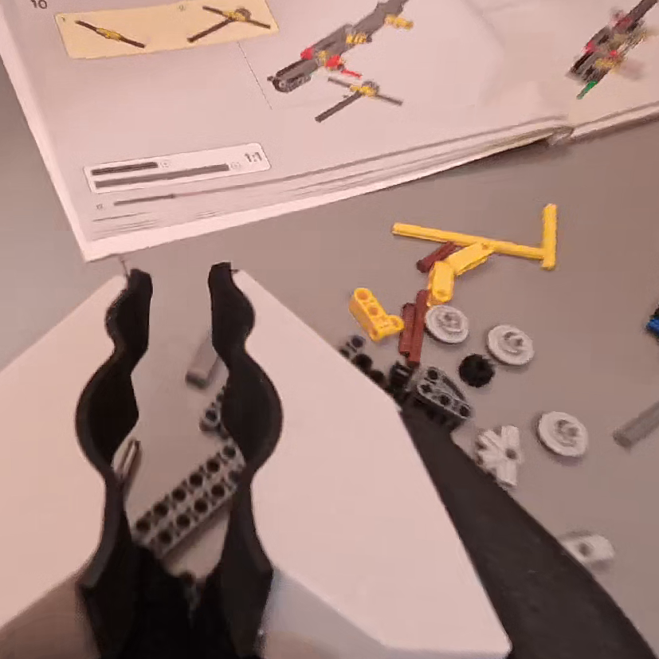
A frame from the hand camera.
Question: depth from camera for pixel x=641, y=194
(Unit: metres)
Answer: 0.377 metres

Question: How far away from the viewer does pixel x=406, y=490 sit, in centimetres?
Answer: 8.7 centimetres

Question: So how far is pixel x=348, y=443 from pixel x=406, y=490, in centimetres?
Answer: 1.1 centimetres

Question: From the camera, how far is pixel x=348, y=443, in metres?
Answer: 0.093 metres

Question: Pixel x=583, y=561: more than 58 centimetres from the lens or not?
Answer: no

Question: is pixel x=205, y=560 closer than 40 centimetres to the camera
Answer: yes

